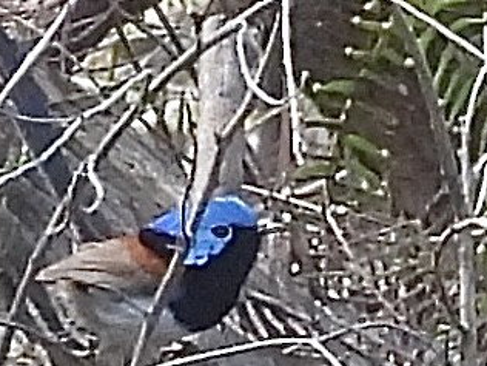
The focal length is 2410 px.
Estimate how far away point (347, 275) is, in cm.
72.4
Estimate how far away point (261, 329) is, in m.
0.74
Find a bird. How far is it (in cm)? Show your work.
Position in the image: (144, 266)
Edges: (70, 303), (259, 240)
Size in pixels = √((259 − 70)² + (303 − 240)²) = 199 px
Actual size ≈ 6.1 cm
Distance from the camera = focal length × actual size / size in pixels = 2410 × 6.1 / 199 = 73.9 cm
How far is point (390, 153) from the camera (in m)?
0.76
